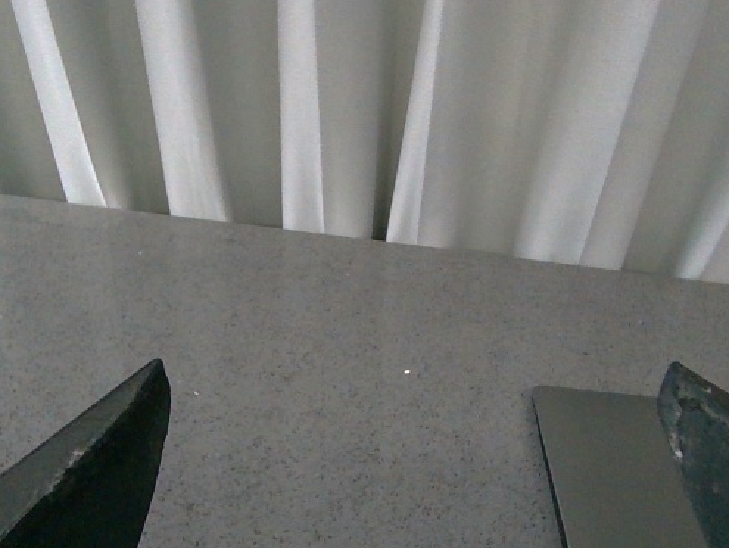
1. Could you estimate how far the surface at 355,180 is from the camera? Measure in metres. Return JSON.
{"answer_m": 0.660}
2. Could you estimate how far the surface at 324,111 is from the camera? Measure in metres. Return JSON.
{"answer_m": 0.601}
3. Could you estimate how far the surface at 367,152 is from the camera? Measure in metres. Return JSON.
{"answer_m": 0.643}
4. Could you estimate how far the surface at 152,69 is from the camera? Measure in metres. Return JSON.
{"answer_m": 0.622}
5. Could you estimate how far the surface at 505,416 is from the camera? Measure in metres. Return JSON.
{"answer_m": 0.482}
6. Could you estimate how far the surface at 352,125 is from the camera? Measure in metres. Return JSON.
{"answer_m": 0.619}
7. Is the separation between the surface at 345,315 and the camera under 0.3 metres? Return JSON.
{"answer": false}
